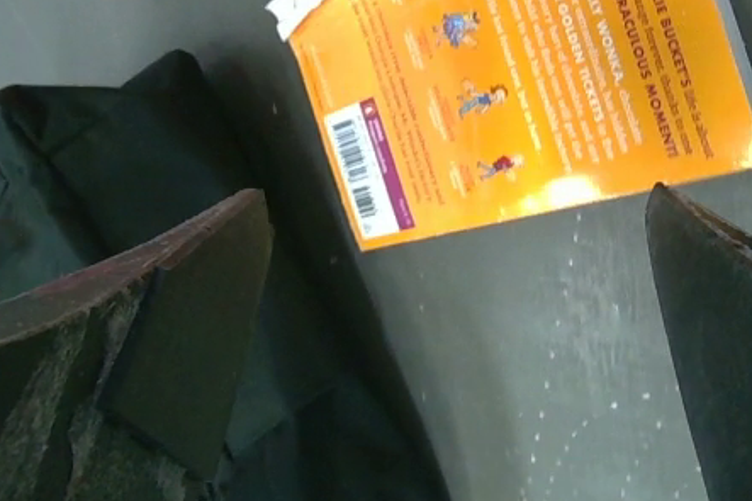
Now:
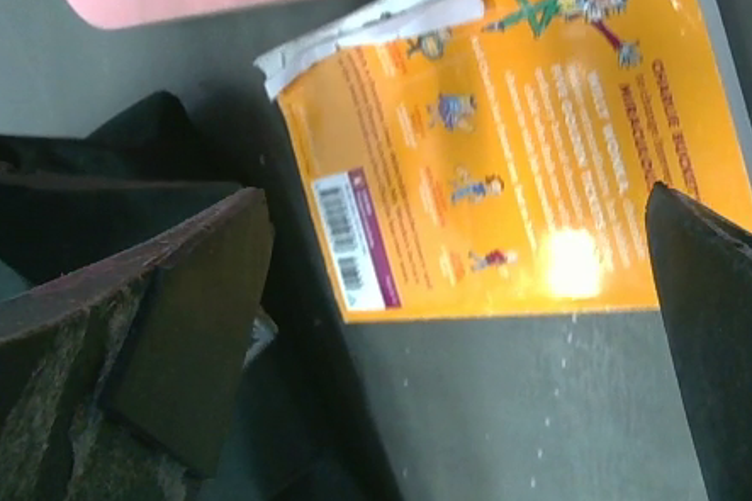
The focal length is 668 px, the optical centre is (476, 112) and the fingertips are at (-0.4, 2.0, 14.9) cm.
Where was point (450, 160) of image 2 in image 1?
[456, 76]
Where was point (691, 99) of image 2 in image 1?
out of view
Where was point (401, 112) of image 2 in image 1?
[408, 37]
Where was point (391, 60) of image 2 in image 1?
out of view
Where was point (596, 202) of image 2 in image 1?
[594, 96]
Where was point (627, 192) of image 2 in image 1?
[623, 82]
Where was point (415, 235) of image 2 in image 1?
[425, 154]
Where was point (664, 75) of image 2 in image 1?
out of view
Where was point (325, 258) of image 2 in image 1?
[339, 191]
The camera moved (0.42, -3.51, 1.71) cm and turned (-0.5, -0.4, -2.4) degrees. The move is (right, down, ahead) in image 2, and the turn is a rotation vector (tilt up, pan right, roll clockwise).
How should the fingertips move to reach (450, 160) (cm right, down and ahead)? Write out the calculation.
In image 1: (456, 76)
Lens distortion: small
With the camera's turn undone = (456, 76) rotated by (0.5, 0.4, 2.4) degrees = (462, 69)
Shift in y = 69 - 160 = -91 px
Pixels from centre = 69 - 112 = -43 px
Depth = (focal length * move down - pixels from centre * move ahead) / shift = (668 * (-3.51) - (-43) * 1.71) / (-91) = (-2344.68 - (-73.53)) / (-91) = -2271.15 / (-91) = 25.0 cm
Right of the camera = (x - centre x) * depth / focal length = (450 - 476) * 25.0 / 668 = -1.0 cm
Down from the camera = (y - centre y) * depth / focal length = (160 - 112) * 25.0 / 668 = 1.8 cm
From the fingertips = (right, down, depth) - fingertips = (-1.0, 1.8, 25.0) - (-0.4, 2.0, 14.9) = (-0.6, -0.2, 10.1) cm
Is that point where the fingertips would close? no
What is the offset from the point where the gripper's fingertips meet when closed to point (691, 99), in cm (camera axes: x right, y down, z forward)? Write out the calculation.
In image 1: out of view, so can't triangulate
Depth: about 19.1 cm
Right of the camera = (x - centre x) * depth / focal length = (691 - 476) * 19.1 / 668 = 6.1 cm
Down from the camera = (y - centre y) * depth / focal length = (99 - 112) * 19.1 / 668 = -0.4 cm
From the fingertips = (right, down, depth) - fingertips = (6.1, -0.4, 19.1) - (-0.4, 2.0, 14.9) = (6.5, -2.4, 4.2) cm
Is that point where the fingertips would close? no
